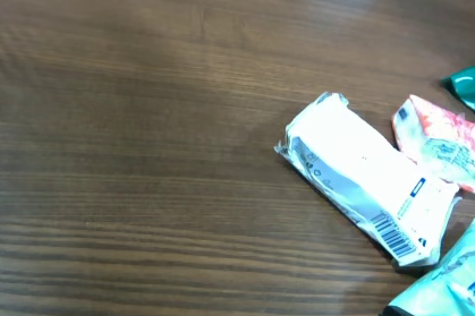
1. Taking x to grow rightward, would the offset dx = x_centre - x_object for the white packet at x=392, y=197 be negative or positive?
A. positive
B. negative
B
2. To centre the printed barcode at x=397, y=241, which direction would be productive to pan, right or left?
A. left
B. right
B
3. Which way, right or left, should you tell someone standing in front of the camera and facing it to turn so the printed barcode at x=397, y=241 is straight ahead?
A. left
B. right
A
